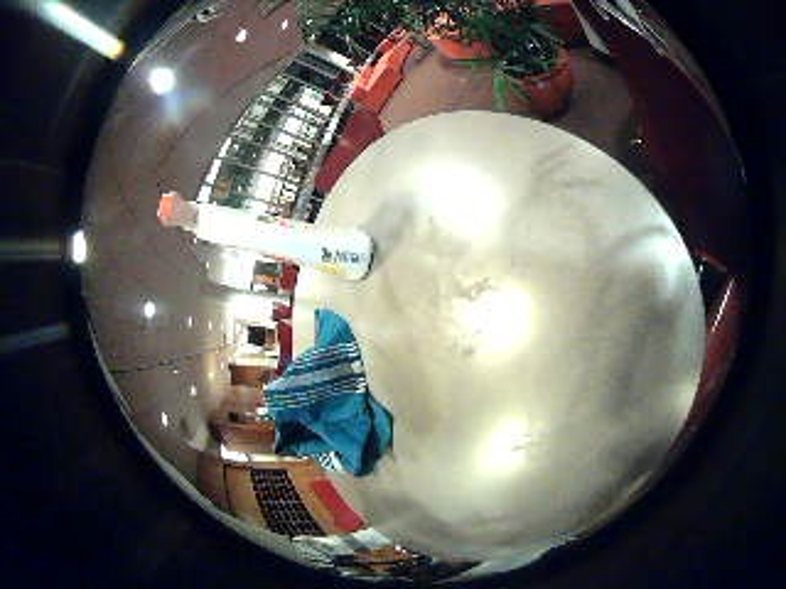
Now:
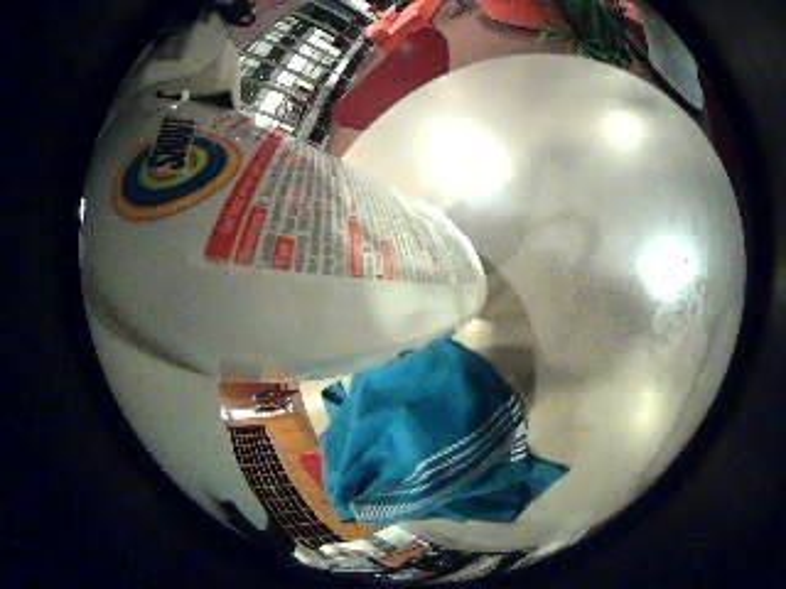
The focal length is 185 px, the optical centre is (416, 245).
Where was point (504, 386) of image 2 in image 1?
[351, 336]
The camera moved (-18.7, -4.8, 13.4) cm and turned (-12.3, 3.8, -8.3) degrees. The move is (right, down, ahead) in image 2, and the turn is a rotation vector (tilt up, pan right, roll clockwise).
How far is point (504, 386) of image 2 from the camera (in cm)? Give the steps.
In image 1: (351, 336)
Lens distortion: too large to triangulate
Estimated depth ≈ 11.1 cm
